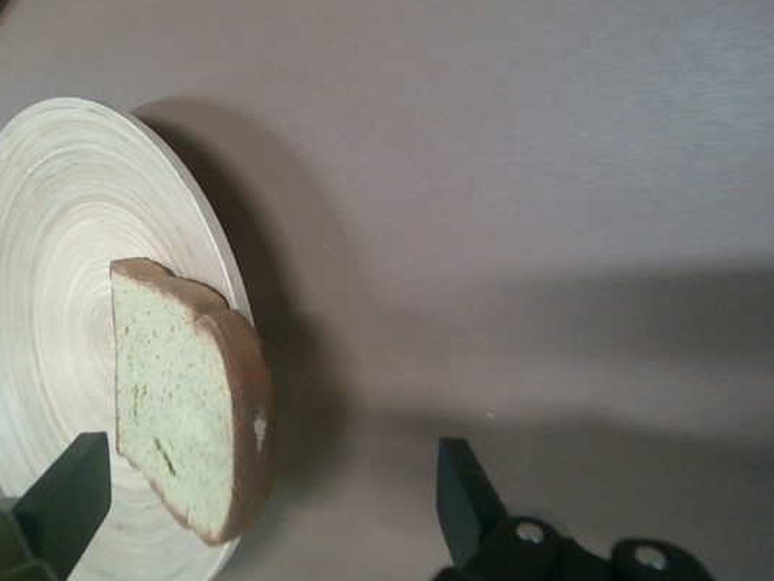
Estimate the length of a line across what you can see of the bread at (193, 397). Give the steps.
Real span ≈ 11.6 cm
Edges: (189, 280), (199, 537)
Span in pixels = √((199 − 189)² + (537 − 280)²) = 257 px
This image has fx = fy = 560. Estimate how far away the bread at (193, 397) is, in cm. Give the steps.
Depth = focal length × real span ÷ span in pixels = 560 × 11.6 ÷ 257 = 25.3 cm
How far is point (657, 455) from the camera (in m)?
0.188
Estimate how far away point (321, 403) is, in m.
0.274
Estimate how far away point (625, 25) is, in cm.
18.5
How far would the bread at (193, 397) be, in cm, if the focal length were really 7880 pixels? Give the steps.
Depth = focal length × real span ÷ span in pixels = 7880 × 11.6 ÷ 257 = 355.7 cm
